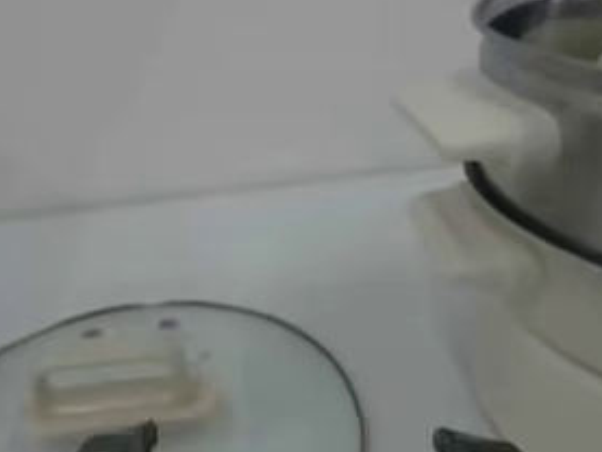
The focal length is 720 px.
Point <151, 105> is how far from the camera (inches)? 26.4 in
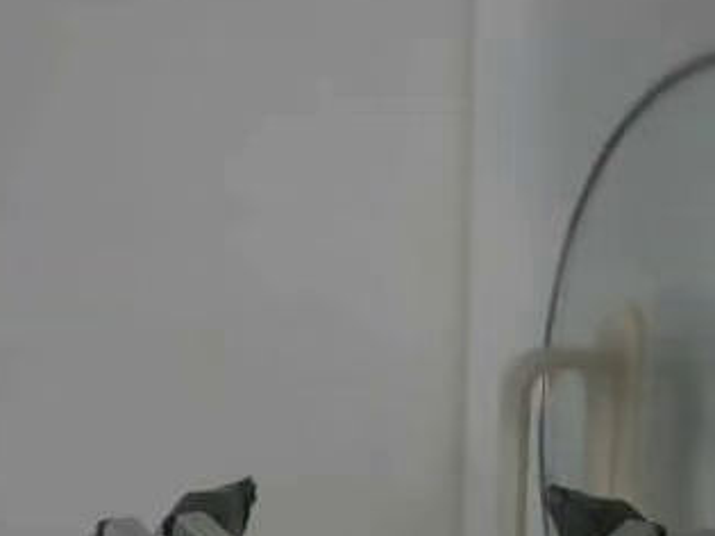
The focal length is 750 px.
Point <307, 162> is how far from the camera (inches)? 23.1 in
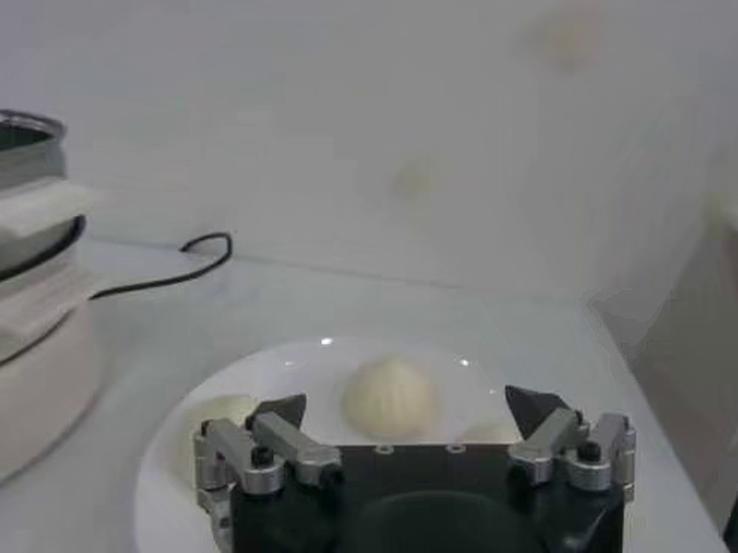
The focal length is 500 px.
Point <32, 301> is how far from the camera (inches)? 12.8 in
